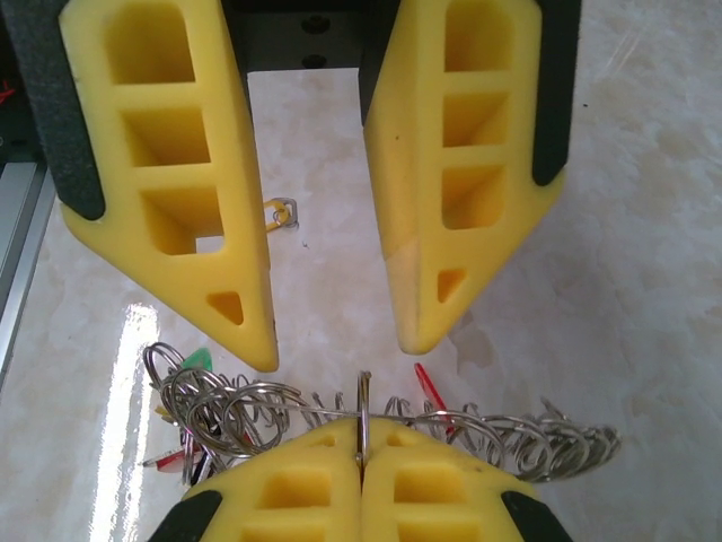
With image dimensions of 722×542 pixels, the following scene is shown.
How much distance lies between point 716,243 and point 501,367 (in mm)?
212

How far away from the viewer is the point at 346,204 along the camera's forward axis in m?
0.329

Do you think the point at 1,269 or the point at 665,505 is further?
the point at 1,269

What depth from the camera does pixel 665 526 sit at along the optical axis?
9.53 inches

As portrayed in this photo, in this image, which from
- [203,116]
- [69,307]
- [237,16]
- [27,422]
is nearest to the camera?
[203,116]

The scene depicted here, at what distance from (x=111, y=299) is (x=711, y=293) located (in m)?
0.412

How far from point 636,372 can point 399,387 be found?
0.155 m

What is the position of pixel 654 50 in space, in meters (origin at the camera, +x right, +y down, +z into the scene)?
(0.301, -0.231, 0.449)

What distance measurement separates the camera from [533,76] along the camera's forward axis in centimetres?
6.9

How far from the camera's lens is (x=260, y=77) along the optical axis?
1.270ft

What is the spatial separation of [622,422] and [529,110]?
26.4 cm

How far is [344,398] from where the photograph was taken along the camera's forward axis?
26.3 centimetres

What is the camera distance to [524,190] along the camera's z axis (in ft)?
0.240

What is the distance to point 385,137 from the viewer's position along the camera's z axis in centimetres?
8.9

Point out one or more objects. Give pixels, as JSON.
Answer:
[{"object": "key-laden round metal ring", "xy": [496, 435]}]

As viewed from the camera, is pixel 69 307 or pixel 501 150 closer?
pixel 501 150

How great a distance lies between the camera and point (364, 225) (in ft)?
1.053

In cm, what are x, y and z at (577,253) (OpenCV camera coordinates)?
(15.8, -1.6, 32.4)
